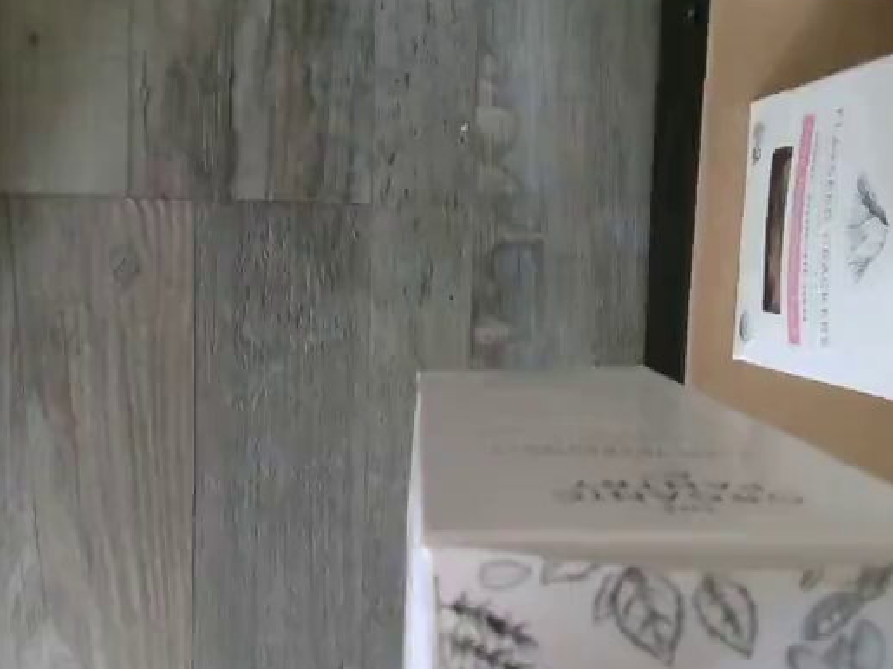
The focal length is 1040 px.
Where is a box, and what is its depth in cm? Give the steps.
Pixel: (840, 266)
Endpoints: (837, 75), (837, 385)
Size in pixels = 385 − 75 = 310 px
Real size ≈ 11.8 cm
Distance from the camera = focal length × real size / size in pixels = 1040 × 11.8 / 310 = 39.6 cm
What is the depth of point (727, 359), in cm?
49.2
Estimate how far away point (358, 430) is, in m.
0.545
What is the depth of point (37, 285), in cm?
52.1
